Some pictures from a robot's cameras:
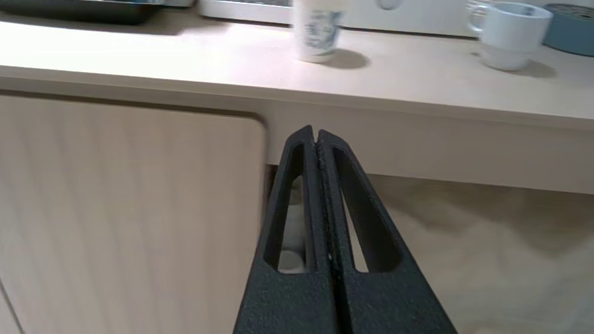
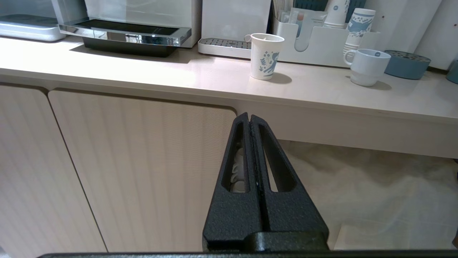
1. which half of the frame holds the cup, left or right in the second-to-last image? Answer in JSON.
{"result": "right"}
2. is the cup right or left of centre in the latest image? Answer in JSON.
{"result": "right"}
